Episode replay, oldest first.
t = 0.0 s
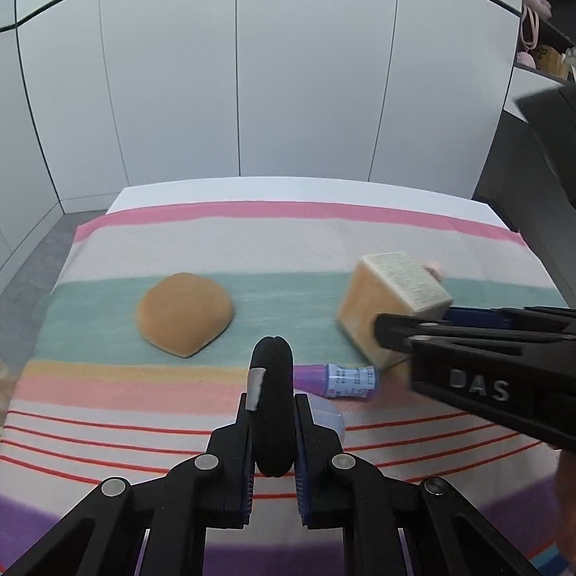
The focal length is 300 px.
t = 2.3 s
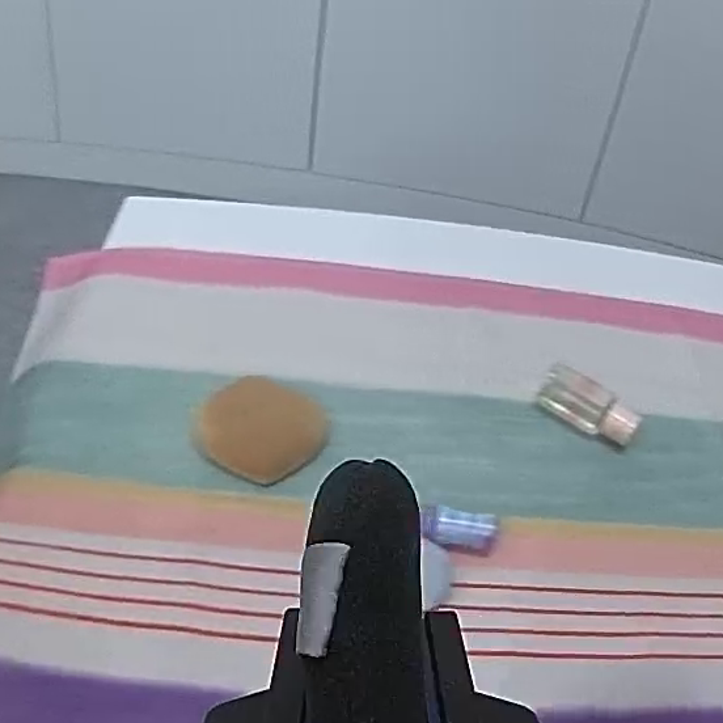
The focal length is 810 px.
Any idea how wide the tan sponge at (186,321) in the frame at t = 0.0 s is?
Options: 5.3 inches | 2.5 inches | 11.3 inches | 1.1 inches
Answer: 2.5 inches
